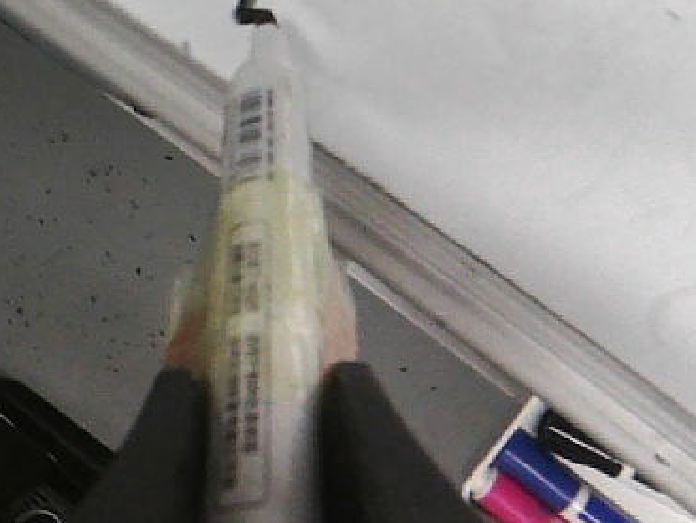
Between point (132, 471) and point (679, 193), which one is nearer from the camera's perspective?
point (132, 471)

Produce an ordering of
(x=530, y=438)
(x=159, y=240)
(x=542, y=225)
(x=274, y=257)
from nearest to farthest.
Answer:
(x=274, y=257), (x=542, y=225), (x=530, y=438), (x=159, y=240)

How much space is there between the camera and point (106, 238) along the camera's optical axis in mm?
1056

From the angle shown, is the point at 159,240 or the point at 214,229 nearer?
the point at 214,229

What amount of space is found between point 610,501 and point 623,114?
0.231 m

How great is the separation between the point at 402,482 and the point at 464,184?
0.123 metres

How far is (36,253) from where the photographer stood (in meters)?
1.052

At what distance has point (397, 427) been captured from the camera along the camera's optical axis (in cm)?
9.9

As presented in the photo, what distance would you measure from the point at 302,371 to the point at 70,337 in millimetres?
984

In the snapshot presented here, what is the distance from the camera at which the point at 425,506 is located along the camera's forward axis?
0.085 m

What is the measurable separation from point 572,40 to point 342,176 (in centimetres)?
6.3

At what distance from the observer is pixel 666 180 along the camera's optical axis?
18.4cm

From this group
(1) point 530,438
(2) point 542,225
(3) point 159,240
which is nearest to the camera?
(2) point 542,225

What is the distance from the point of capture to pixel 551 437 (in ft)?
1.212

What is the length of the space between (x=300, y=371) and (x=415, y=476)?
2.6 centimetres

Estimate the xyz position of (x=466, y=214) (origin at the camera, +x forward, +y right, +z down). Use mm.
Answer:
(209, 26, -11)

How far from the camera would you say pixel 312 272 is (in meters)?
0.127

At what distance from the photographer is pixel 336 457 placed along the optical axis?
0.095 metres

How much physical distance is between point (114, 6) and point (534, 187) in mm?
109

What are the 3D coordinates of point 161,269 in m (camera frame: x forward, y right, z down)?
(1.054, -0.215, 0.009)

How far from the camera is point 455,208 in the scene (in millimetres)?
209

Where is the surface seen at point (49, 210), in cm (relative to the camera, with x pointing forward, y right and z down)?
(105.8, -35.0, -5.9)

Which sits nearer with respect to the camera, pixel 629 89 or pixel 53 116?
pixel 629 89
